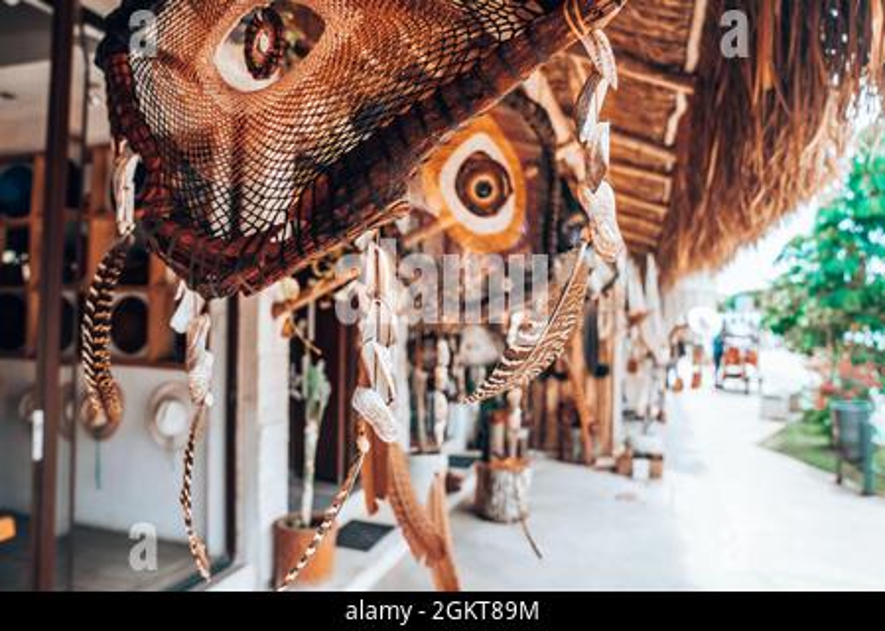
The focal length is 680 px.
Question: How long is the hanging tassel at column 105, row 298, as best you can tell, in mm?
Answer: 385 millimetres

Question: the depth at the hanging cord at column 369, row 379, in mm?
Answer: 830 millimetres

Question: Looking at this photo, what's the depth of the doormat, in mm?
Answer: 4431 millimetres

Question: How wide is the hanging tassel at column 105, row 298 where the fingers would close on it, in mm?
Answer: 36 millimetres

